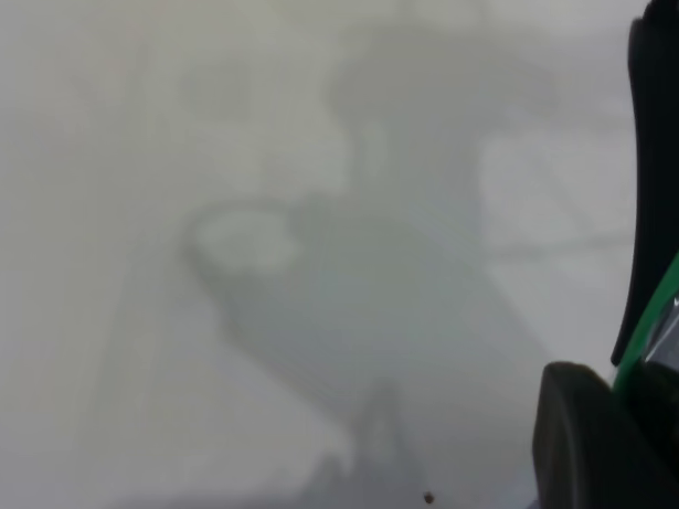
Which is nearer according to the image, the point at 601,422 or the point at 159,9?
the point at 601,422

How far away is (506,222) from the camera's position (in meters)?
0.312

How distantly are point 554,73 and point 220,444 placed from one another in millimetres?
246

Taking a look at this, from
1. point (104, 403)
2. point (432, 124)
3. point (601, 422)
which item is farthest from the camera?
point (432, 124)

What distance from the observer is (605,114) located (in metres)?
0.347

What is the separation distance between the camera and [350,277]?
290 millimetres

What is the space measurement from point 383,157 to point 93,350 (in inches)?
5.95

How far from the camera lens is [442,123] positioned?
1.074ft

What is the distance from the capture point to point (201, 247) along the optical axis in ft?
0.937

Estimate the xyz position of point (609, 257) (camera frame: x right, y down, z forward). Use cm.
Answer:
(12.5, 0.2, 31.4)

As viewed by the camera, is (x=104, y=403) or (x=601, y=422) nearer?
(x=601, y=422)

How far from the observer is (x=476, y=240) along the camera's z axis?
0.305 metres

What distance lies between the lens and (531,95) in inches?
13.50

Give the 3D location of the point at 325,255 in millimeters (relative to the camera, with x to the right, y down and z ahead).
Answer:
(-6, 0, 292)

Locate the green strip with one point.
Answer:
(648,318)

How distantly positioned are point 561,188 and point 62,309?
227mm

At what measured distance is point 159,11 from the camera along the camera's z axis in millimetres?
330

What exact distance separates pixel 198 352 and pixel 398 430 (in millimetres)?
85
